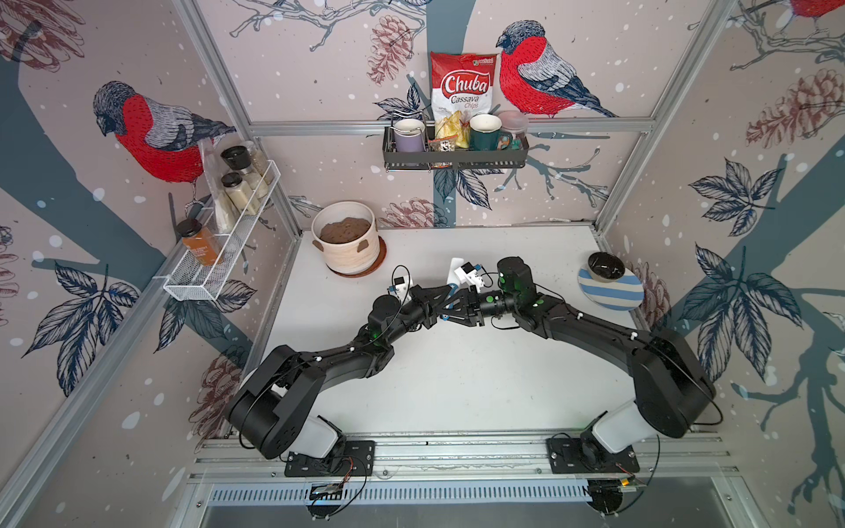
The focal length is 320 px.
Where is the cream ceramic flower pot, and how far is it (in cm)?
(346, 234), 106.8 cm
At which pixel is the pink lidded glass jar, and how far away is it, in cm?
(514, 122), 86.2 cm
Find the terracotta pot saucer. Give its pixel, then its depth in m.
(383, 248), 1.145 m
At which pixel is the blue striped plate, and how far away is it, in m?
(627, 292), 1.037 m
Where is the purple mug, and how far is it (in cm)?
(409, 134), 81.8 cm
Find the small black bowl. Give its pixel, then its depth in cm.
(604, 266), 108.6 cm
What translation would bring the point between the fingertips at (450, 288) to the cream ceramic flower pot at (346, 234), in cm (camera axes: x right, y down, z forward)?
-33.4, -15.4, 26.1
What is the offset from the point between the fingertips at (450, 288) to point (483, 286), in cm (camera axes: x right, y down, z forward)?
7.7, -1.0, -4.4
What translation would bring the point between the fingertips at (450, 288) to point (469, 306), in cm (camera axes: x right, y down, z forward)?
3.6, 2.9, -10.1
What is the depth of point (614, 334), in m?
0.514
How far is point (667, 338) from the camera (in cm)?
47.1
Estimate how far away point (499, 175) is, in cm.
114.6
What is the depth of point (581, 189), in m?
1.201
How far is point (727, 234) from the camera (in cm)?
74.0
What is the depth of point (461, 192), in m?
1.201
